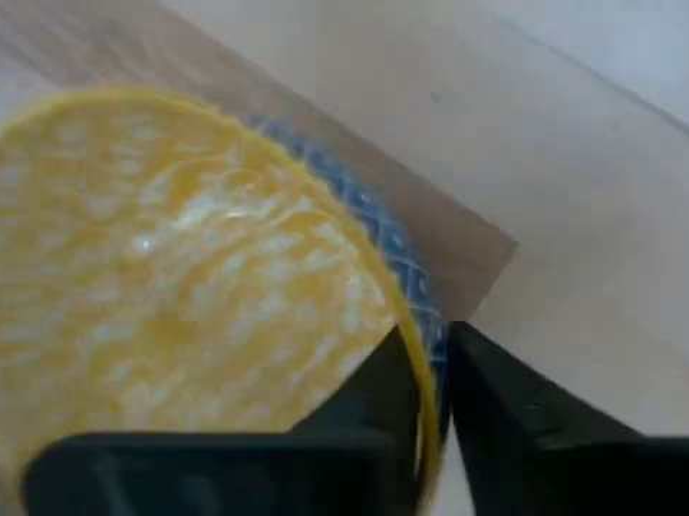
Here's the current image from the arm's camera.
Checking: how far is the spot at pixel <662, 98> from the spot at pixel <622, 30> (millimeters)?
Just about 18 mm.
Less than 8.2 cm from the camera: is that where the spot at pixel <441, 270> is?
nope
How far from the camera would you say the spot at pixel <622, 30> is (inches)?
Close to 4.0 in.
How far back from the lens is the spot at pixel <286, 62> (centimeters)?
Around 14.3 cm.
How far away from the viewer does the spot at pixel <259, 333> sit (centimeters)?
Roughly 14.4 cm.
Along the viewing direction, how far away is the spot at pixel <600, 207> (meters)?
Its depth is about 0.108 m.
